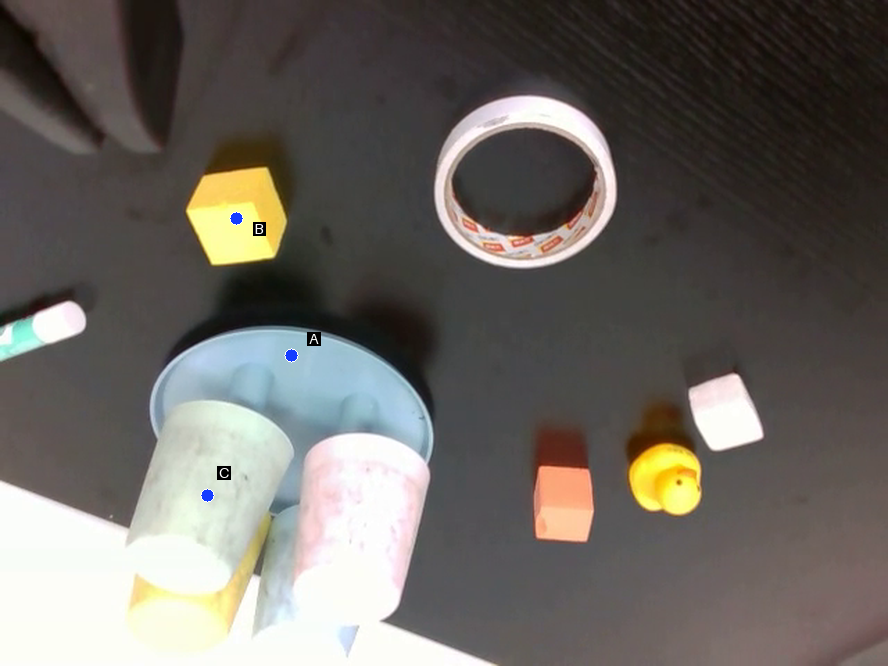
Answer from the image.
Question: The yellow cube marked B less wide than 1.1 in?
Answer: No.

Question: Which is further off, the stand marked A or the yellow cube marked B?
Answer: The stand.

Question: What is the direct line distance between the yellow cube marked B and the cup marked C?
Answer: 5.8 in.

